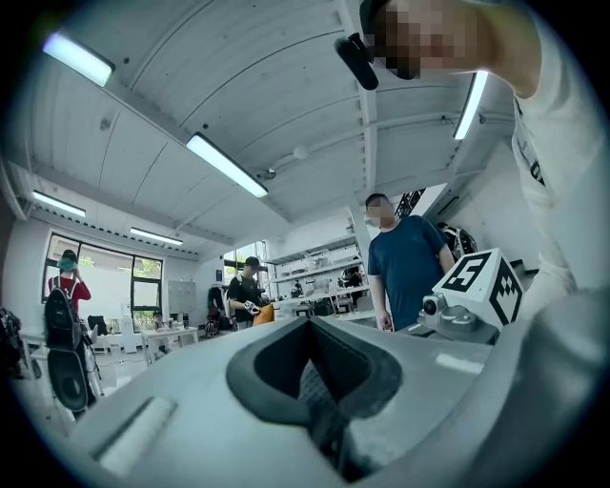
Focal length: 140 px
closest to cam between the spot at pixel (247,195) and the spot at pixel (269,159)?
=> The spot at pixel (269,159).
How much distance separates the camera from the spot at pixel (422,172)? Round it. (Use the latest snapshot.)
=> 2.4m.
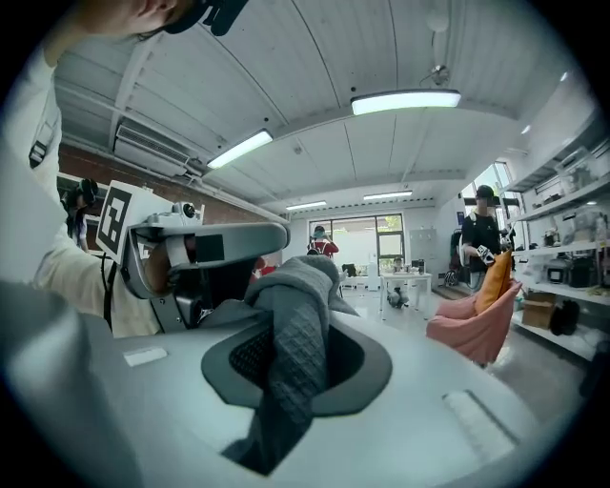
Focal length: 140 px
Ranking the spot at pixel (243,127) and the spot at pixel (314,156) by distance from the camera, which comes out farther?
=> The spot at pixel (314,156).
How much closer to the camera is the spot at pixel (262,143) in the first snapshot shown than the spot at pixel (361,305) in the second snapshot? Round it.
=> 1.4m.
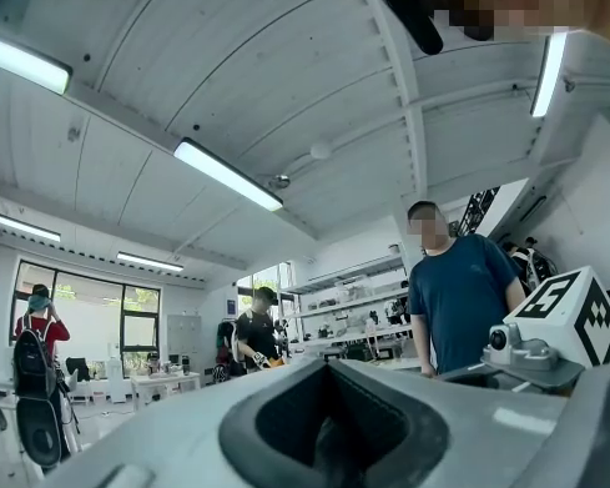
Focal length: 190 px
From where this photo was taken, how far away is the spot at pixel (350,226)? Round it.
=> 3.1m.
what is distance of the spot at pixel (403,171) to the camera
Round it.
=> 2.2m.
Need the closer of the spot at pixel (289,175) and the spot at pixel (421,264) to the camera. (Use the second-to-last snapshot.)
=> The spot at pixel (421,264).
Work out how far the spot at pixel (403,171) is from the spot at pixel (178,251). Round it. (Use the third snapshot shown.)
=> 3.7m.
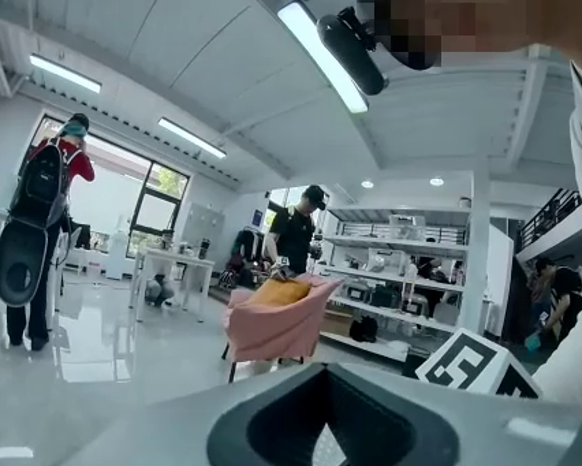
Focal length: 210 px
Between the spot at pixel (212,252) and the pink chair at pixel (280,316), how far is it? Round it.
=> 4.0m.
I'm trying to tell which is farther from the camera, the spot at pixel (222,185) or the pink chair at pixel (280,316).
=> The spot at pixel (222,185).
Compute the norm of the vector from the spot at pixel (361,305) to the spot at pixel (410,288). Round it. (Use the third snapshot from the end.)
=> 1.8m.
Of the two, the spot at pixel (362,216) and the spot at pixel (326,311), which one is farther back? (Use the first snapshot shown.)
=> The spot at pixel (362,216).
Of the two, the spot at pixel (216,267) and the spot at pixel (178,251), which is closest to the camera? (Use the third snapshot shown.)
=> The spot at pixel (178,251).
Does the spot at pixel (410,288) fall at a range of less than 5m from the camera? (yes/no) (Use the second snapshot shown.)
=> Yes.
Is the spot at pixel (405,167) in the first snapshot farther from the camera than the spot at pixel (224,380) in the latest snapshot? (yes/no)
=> Yes.
